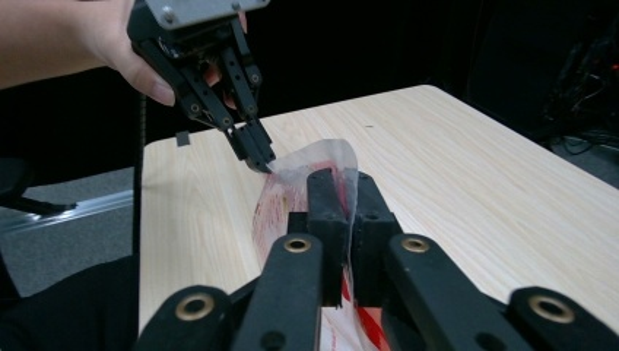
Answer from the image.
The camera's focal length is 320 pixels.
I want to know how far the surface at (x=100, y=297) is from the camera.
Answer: Depth: 39.9 centimetres.
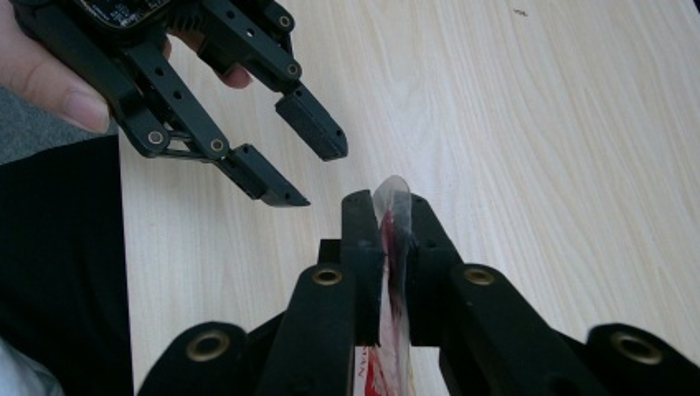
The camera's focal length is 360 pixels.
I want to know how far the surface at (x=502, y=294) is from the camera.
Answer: Depth: 6.5 centimetres.
